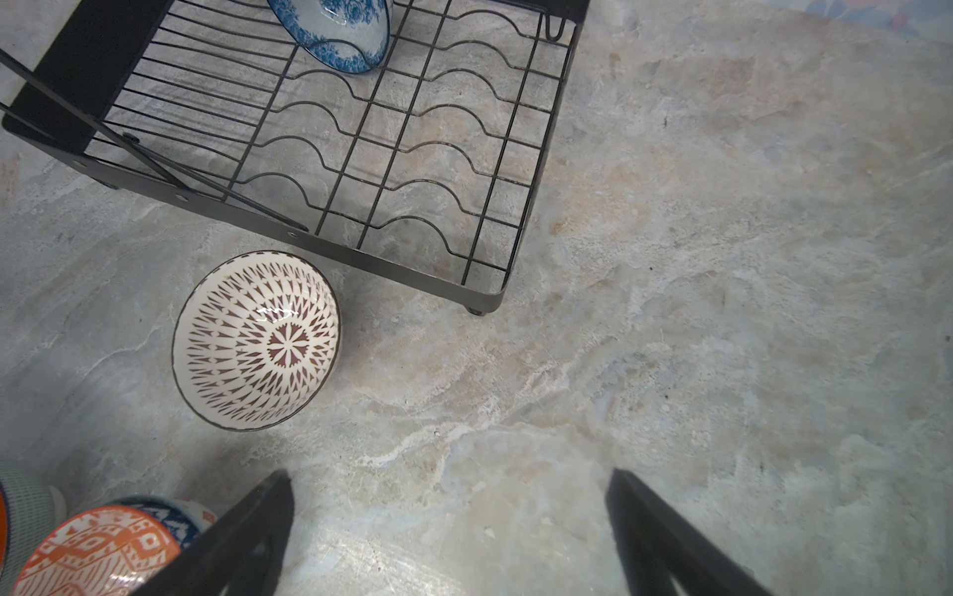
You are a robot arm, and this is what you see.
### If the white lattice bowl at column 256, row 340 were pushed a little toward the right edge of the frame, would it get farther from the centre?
no

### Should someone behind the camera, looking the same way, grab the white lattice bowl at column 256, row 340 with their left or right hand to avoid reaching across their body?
left

